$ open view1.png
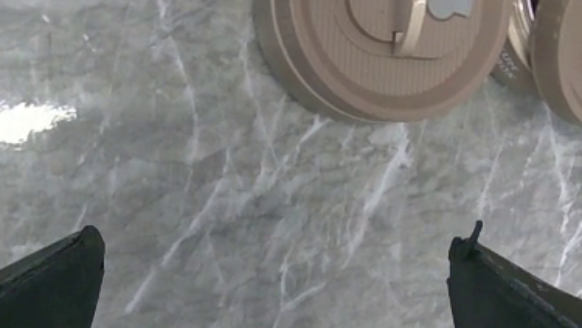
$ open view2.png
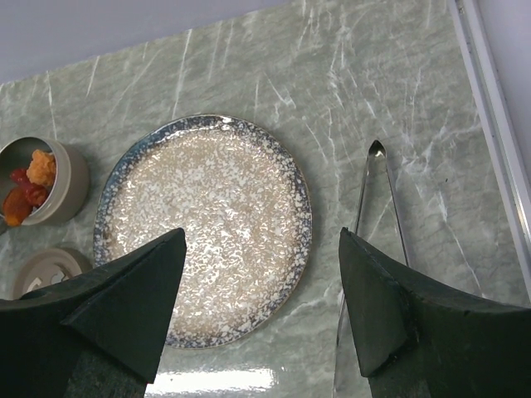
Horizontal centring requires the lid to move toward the right.
